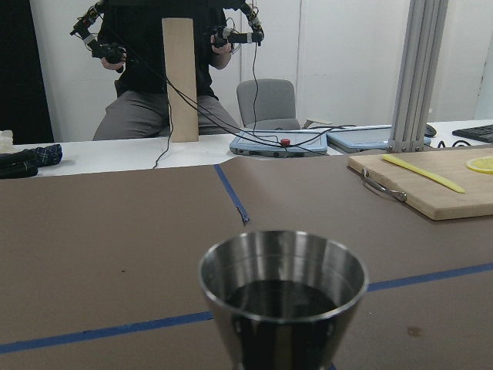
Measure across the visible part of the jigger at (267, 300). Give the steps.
Actual size ≈ 6.7 cm
Endpoints: (205, 300), (360, 300)
Size in pixels = 360 - 205 = 155 px
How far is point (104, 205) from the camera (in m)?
0.502
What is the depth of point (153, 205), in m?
0.502
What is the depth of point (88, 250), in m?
0.391
